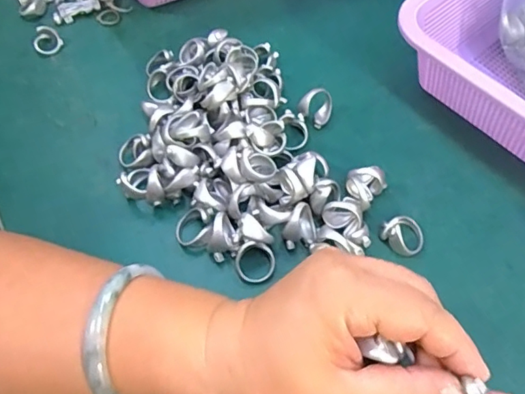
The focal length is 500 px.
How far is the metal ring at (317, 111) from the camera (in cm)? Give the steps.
Opposite edges: (317, 88), (317, 129)
Real size ≈ 3.2 cm
Size in the image = 129 − 88 = 41 px
Depth = focal length × real size / size in the image = 500 × 3.2 / 41 = 39.0 cm
